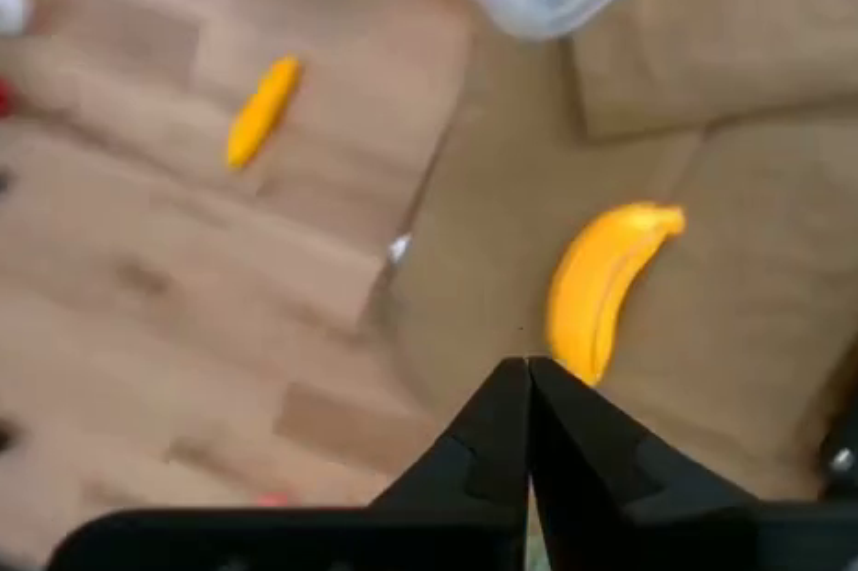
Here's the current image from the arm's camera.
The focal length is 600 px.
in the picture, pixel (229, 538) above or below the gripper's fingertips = below
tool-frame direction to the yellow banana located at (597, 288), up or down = down
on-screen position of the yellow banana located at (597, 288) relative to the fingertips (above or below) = above
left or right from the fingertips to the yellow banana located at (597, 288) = right
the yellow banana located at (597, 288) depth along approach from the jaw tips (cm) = 17.8
